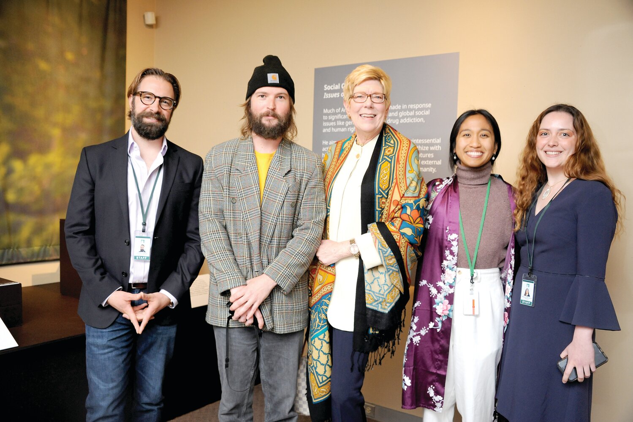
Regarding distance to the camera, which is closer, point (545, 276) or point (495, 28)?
point (545, 276)

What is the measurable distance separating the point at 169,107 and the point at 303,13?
2.02 meters

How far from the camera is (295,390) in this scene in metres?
2.11

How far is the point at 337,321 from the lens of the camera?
2.05 metres

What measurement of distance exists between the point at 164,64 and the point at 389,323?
385cm

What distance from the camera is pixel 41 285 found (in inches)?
149

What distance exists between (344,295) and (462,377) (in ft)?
2.18

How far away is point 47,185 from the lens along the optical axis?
374 centimetres

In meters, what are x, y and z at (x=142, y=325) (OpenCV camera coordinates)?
(-0.77, 0.51, 2.01)

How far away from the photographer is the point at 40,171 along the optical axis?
369 centimetres

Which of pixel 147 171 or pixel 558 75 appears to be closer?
pixel 147 171

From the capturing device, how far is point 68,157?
3869 millimetres

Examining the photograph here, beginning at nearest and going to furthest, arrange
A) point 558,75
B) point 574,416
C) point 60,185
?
point 574,416
point 558,75
point 60,185

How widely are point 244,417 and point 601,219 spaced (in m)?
1.76

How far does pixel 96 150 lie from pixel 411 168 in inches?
56.5

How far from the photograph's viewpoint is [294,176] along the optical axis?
2.05 m

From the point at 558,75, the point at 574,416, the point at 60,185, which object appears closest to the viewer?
the point at 574,416

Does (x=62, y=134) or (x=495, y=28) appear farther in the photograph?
(x=62, y=134)

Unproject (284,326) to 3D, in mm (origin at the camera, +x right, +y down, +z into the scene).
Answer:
(-141, 505, 2002)

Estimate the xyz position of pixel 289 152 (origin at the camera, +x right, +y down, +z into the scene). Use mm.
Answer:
(-127, -270, 2109)

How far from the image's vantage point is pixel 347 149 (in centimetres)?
221

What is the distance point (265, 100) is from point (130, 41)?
311 cm

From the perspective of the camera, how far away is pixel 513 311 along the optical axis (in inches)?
80.4
